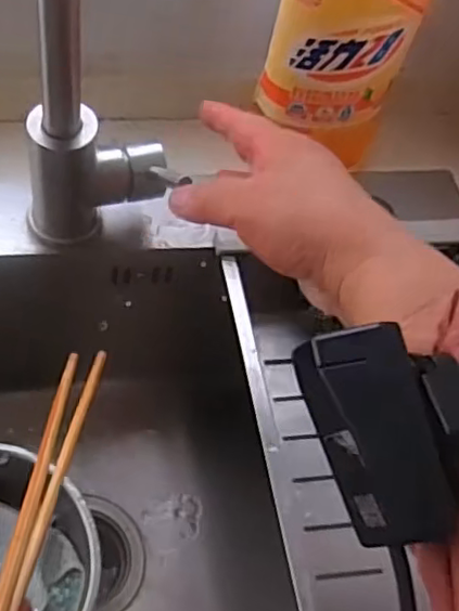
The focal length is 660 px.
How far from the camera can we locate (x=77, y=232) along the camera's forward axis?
0.47 meters

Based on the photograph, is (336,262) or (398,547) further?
(336,262)

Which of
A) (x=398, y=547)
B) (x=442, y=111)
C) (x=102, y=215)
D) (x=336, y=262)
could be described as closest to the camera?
(x=398, y=547)

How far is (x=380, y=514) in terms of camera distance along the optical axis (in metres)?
0.22

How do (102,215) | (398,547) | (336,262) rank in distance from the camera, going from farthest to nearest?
(102,215) > (336,262) > (398,547)

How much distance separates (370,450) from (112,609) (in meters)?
0.41

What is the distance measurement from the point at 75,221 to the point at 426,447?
314 mm

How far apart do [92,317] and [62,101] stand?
0.30 meters

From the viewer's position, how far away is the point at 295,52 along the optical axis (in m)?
0.47

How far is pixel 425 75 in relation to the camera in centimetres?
64.4

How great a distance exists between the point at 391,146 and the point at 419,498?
50.9cm

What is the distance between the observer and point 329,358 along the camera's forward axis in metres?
0.22

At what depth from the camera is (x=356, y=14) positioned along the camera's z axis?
451 millimetres

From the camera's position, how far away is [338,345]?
0.740 feet

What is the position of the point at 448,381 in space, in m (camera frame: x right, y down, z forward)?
(0.070, 0.026, 0.232)

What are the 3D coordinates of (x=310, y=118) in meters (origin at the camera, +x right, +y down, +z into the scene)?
(0.056, -0.136, 0.505)

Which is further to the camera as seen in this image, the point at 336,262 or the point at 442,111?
the point at 442,111

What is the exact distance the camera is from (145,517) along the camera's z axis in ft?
1.94

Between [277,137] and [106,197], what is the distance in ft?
0.56

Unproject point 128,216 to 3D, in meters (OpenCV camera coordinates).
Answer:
(-0.079, -0.068, 0.503)

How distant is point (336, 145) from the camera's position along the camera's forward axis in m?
0.57

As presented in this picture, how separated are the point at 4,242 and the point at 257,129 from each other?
23.0 cm
